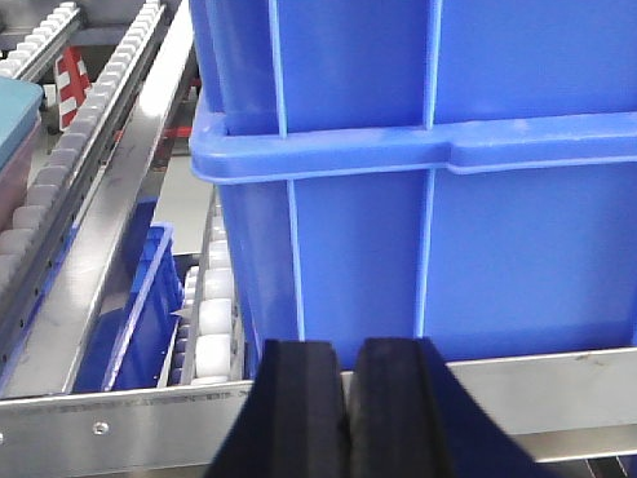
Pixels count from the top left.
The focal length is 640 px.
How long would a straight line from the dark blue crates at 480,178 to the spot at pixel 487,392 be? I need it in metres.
0.118
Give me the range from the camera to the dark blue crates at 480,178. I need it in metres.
0.315
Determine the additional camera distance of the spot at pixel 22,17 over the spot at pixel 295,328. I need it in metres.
0.813
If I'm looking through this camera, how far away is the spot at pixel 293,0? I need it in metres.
0.265
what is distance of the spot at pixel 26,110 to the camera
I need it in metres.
0.552
